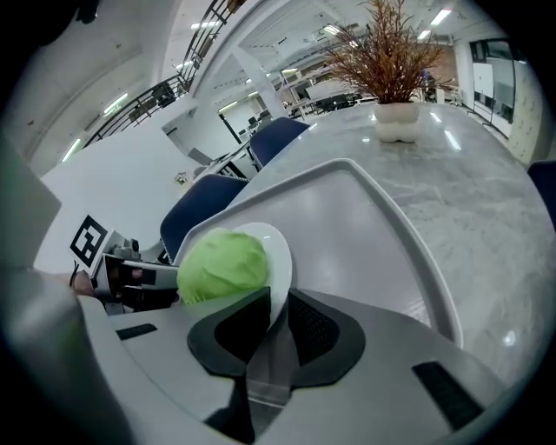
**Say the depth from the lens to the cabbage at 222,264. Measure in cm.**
11.1 centimeters

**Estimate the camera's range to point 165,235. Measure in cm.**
35.1 centimeters

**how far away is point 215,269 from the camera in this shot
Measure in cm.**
10.8 centimeters

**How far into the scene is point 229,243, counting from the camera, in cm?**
12.1 centimeters

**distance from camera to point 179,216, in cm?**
38.0 centimeters

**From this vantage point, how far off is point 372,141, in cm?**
23.2 centimeters

